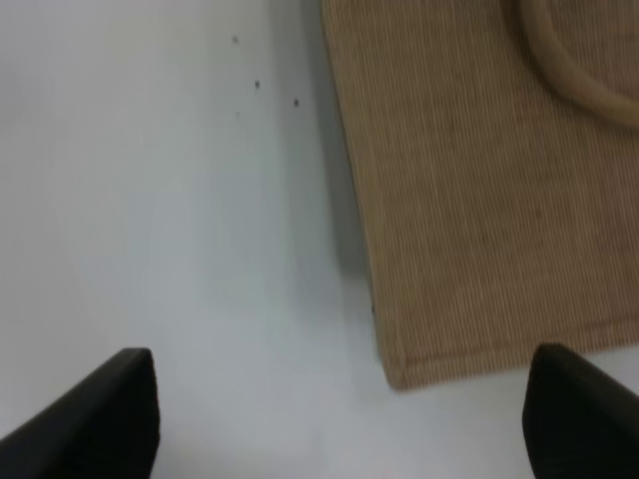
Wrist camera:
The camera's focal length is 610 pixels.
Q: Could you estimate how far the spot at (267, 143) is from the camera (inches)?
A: 13.6
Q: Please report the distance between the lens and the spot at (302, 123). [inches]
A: 13.6
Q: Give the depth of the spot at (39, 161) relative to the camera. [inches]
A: 13.6
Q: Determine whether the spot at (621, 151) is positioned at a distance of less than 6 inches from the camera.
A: No.
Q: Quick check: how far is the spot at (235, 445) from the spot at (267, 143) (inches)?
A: 6.8
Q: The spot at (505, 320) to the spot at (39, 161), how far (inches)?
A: 10.6
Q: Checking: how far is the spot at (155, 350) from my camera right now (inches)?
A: 13.7
